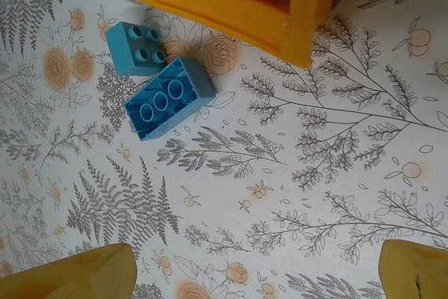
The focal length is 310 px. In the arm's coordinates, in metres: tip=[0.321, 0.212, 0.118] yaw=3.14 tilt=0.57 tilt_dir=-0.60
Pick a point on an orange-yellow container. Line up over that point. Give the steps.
Orange-yellow container: at (281, 31)
Where the gripper would land: (337, 177)
Offset right in the image ≈ -0.017 m
Offset up in the image ≈ 0.080 m
Image right, in the arm's axes = (cos(yaw), sin(yaw)) = (cos(3.14), sin(3.14)) = (-1.000, 0.002)
Image up, in the arm's axes = (-sin(yaw), cos(yaw)) = (-0.002, -1.000)
Move = offset right * image right + offset up * image up = -0.017 * (-1.000, 0.002) + 0.080 * (-0.002, -1.000) = (0.017, -0.080) m
Target = tip + move = (0.321, 0.212) + (0.017, -0.080) = (0.338, 0.132) m
Distance to move = sqrt(0.017^2 + (-0.080)^2) = 0.082 m
Already lined up (within 0.02 m)? 0.082 >= 0.02, so no
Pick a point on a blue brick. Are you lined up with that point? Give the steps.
Blue brick: at (181, 90)
Where the gripper would land: (337, 177)
Offset right in the image ≈ -0.102 m
Offset up in the image ≈ 0.055 m
Image right, in the arm's axes = (cos(yaw), sin(yaw)) = (cos(3.14), sin(3.14)) = (-1.000, 0.002)
Image up, in the arm's axes = (-sin(yaw), cos(yaw)) = (-0.002, -1.000)
Move = offset right * image right + offset up * image up = -0.102 * (-1.000, 0.002) + 0.055 * (-0.002, -1.000) = (0.102, -0.055) m
Target = tip + move = (0.321, 0.212) + (0.102, -0.055) = (0.423, 0.157) m
Distance to move = sqrt(0.102^2 + (-0.055)^2) = 0.116 m
Lined up (within 0.02 m)? 0.116 >= 0.02, so no
